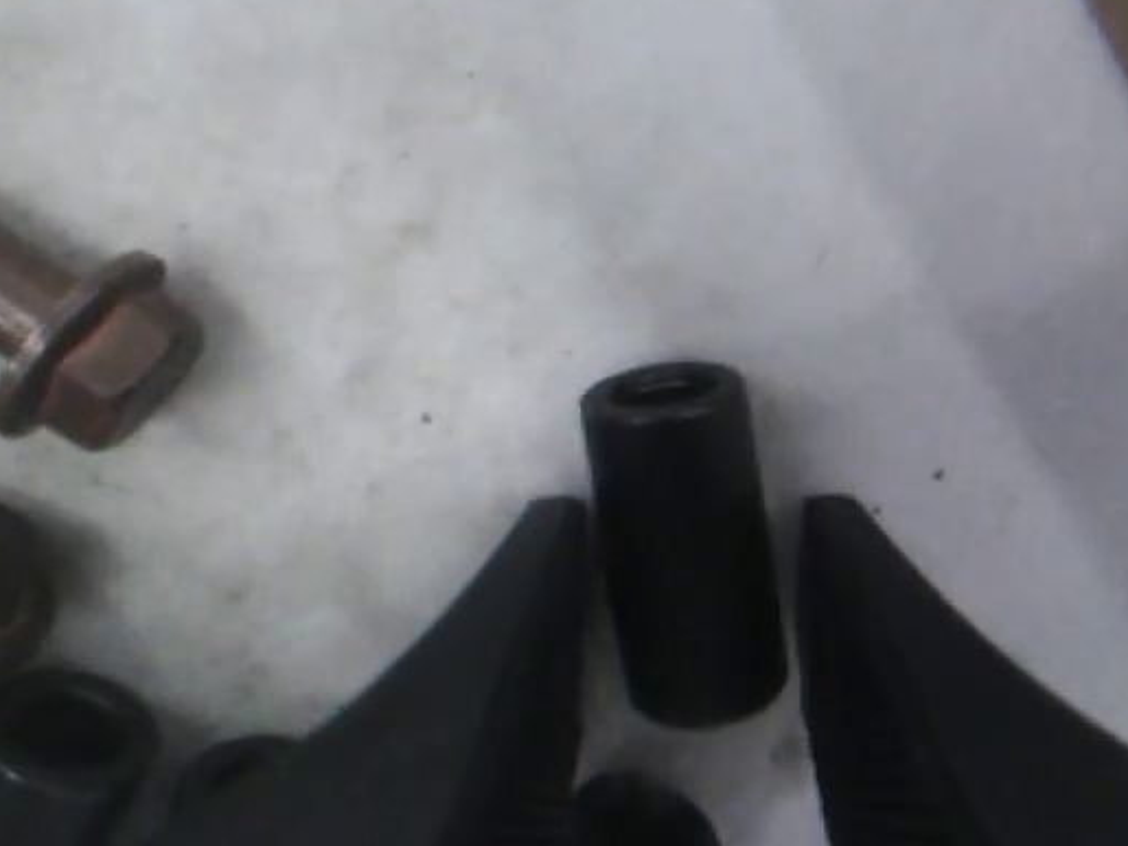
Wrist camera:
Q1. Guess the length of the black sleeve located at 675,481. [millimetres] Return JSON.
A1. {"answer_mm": 37}

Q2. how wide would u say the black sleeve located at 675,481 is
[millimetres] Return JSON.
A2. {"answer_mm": 18}

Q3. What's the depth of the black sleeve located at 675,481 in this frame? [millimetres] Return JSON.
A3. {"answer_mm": 105}

